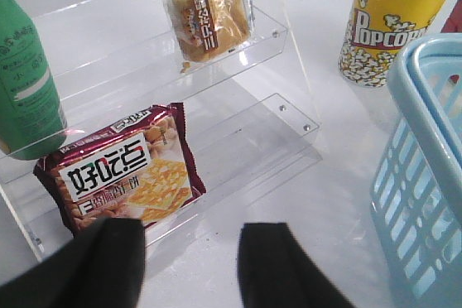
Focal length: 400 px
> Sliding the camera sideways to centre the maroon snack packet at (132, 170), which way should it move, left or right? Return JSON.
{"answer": "left"}
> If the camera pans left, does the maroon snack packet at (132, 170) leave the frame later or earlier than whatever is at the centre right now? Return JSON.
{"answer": "later"}
